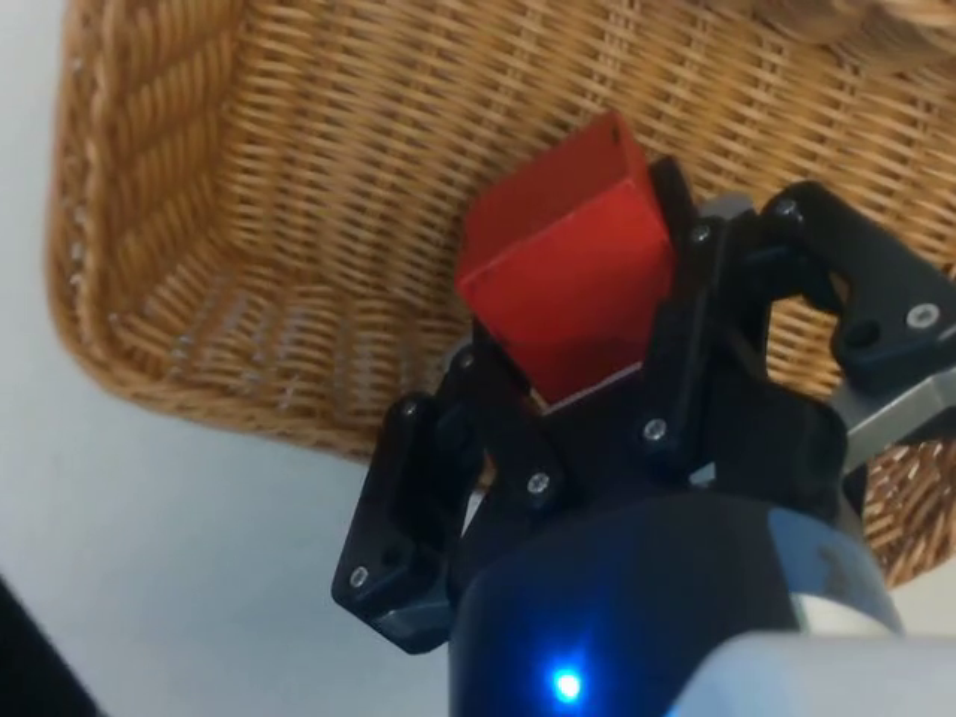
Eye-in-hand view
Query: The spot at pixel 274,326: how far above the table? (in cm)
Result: 3.6
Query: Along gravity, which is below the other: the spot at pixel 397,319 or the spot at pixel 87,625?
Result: spot at pixel 87,625
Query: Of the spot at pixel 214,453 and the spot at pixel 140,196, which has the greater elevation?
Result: spot at pixel 140,196
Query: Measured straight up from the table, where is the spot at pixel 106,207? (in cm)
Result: 6.2
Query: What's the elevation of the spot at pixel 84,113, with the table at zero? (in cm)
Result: 6.6
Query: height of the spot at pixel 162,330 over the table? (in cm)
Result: 5.2
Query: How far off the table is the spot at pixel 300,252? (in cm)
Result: 1.6
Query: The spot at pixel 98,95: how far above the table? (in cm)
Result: 6.6
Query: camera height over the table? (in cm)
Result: 28.3
